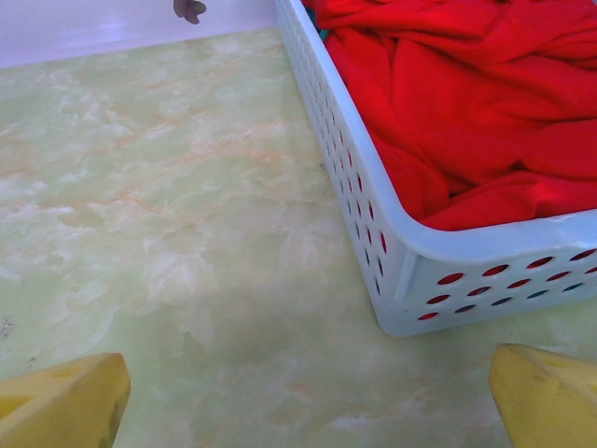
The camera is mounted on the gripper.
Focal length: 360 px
The distance from the camera to pixel (x=108, y=224) is 21.0 centimeters.
Measured from the camera, the closer of pixel (x=364, y=251) and the basket at (x=410, y=271) is the basket at (x=410, y=271).
The range from the camera to pixel (x=252, y=198) is 21.5 centimeters.
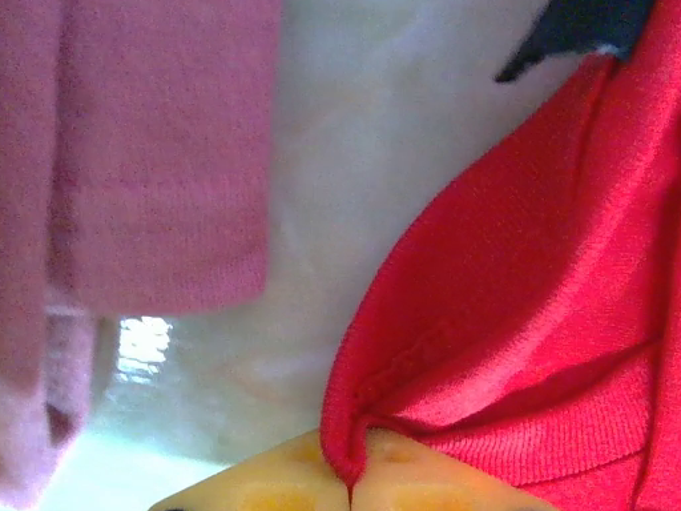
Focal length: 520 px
The distance from the camera to pixel (x=270, y=433) is 9.3 centimeters.
The range from the camera to the red t-shirt at (x=544, y=277) is 7.6 centimeters.
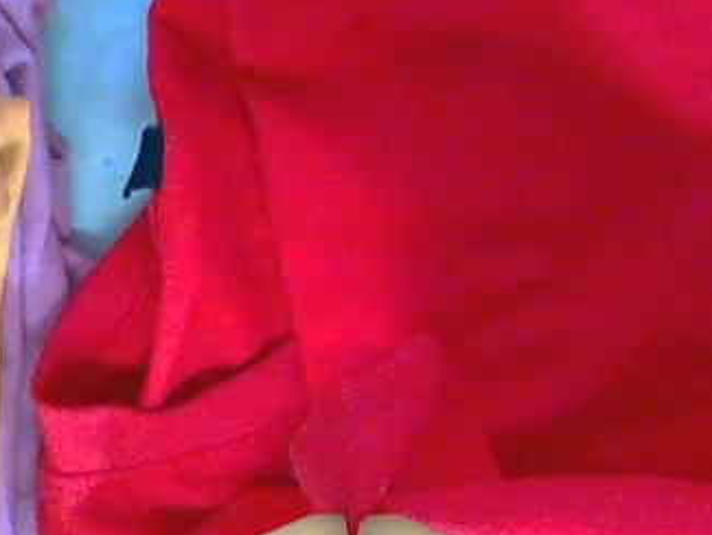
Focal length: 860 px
The distance from the camera to pixel (x=546, y=400) is 23.4 centimeters.
The range from the camera to pixel (x=211, y=283) is 21.6 centimeters.
